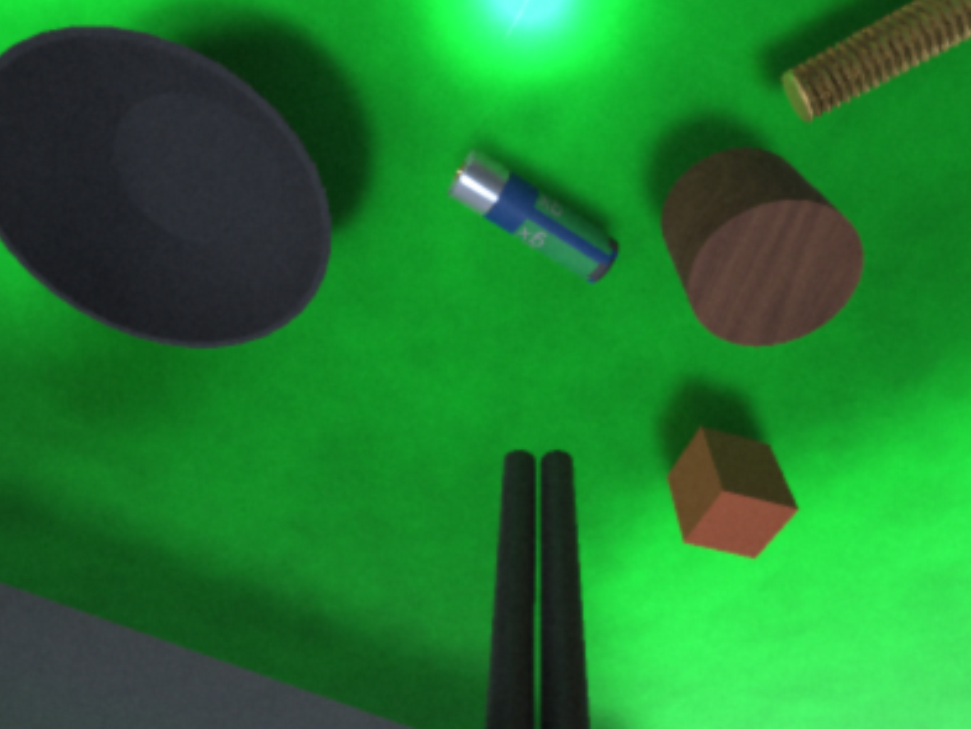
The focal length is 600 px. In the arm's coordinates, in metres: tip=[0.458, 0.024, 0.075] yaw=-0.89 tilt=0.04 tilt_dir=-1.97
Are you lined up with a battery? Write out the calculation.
Battery: at (532, 216)
Where the gripper would land: (533, 238)
Error right in the picture ≈ -0.001 m
Error up in the picture ≈ 0.010 m
Picture right, in the arm's axes = (cos(yaw), sin(yaw)) = (cos(-0.89), sin(-0.89)) = (0.629, -0.777)
Picture up, in the arm's axes = (-sin(yaw), cos(yaw)) = (0.777, 0.629)
Move = error right × picture right + error up × picture up = -0.001 × (0.629, -0.777) + 0.010 × (0.777, 0.629) = (0.007, 0.007) m
New position = tip + move = (0.458, 0.024) + (0.007, 0.007) = (0.465, 0.031) m
Distance to move = √(0.007² + 0.007²) = 0.010 m
Lined up (within 0.02 m)? 0.010 < 0.02, so yes
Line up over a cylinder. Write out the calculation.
Cylinder: at (759, 248)
Where the gripper would land: (533, 238)
Error right in the picture ≈ 0.076 m
Error up in the picture ≈ 0.012 m
Picture right, in the arm's axes = (cos(yaw), sin(yaw)) = (cos(-0.89), sin(-0.89)) = (0.629, -0.777)
Picture up, in the arm's axes = (-sin(yaw), cos(yaw)) = (0.777, 0.629)
Move = error right × picture right + error up × picture up = 0.076 × (0.629, -0.777) + 0.012 × (0.777, 0.629) = (0.057, -0.052) m
New position = tip + move = (0.458, 0.024) + (0.057, -0.052) = (0.515, -0.028) m
Distance to move = √(0.057² + (-0.052)²) = 0.077 m
Lined up before moving (within 0.02 m)? 0.077 ≥ 0.02, so no
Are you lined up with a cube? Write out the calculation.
Cube: at (730, 493)
Where the gripper would land: (533, 238)
Error right in the picture ≈ 0.091 m
Error up in the picture ≈ -0.124 m
Picture right, in the arm's axes = (cos(yaw), sin(yaw)) = (cos(-0.89), sin(-0.89)) = (0.629, -0.777)
Picture up, in the arm's axes = (-sin(yaw), cos(yaw)) = (0.777, 0.629)
Move = error right × picture right + error up × picture up = 0.091 × (0.629, -0.777) + (-0.124) × (0.777, 0.629) = (-0.039, -0.149) m
New position = tip + move = (0.458, 0.024) + (-0.039, -0.149) = (0.419, -0.125) m
Distance to move = √((-0.039)² + (-0.149)²) = 0.154 m
Lined up (within 0.02 m)? 0.154 ≥ 0.02, so no
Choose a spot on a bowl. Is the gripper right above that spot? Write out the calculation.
Bowl: at (147, 186)
Where the gripper would land: (533, 238)
Error right in the picture ≈ -0.155 m
Error up in the picture ≈ 0.016 m
Picture right, in the arm's axes = (cos(yaw), sin(yaw)) = (cos(-0.89), sin(-0.89)) = (0.629, -0.777)
Picture up, in the arm's axes = (-sin(yaw), cos(yaw)) = (0.777, 0.629)
Move = error right × picture right + error up × picture up = -0.155 × (0.629, -0.777) + 0.016 × (0.777, 0.629) = (-0.085, 0.130) m
New position = tip + move = (0.458, 0.024) + (-0.085, 0.130) = (0.373, 0.154) m
Distance to move = √((-0.085)² + 0.130²) = 0.155 m
Lined up (within 0.02 m)? 0.155 ≥ 0.02, so no
